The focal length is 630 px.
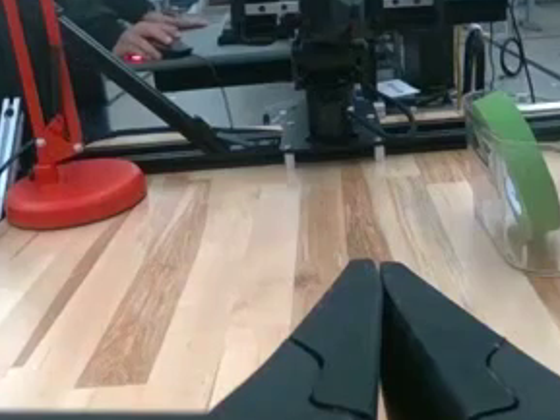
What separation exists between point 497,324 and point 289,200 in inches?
11.39

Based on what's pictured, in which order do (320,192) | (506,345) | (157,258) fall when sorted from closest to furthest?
(506,345) < (157,258) < (320,192)

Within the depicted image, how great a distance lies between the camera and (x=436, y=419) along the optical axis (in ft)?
0.225

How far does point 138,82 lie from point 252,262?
0.312 meters

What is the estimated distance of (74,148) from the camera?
0.691 meters

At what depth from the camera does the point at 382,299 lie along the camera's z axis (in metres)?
0.088

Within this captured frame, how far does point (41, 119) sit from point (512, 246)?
0.483m

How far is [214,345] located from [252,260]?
0.124 metres

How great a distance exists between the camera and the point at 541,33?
4.007 m

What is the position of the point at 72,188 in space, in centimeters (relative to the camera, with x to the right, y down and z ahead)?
(-21.6, -2.3, 67.6)

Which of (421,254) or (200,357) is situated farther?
(421,254)

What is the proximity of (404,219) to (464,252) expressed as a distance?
0.281 feet

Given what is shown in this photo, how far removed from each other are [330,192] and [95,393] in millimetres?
341

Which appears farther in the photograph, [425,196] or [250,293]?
[425,196]

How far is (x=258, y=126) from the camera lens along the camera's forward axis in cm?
88.6

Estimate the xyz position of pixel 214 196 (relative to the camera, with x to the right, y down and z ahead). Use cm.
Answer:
(-7.0, -1.5, 68.9)

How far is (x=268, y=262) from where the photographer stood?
0.534 meters

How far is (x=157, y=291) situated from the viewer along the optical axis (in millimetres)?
510

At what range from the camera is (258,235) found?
0.586 meters

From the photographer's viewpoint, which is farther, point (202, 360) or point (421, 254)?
point (421, 254)

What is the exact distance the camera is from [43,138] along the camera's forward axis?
0.670m

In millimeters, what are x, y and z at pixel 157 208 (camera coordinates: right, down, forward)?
(-127, -3, 676)

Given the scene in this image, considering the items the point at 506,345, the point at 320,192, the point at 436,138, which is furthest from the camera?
the point at 436,138
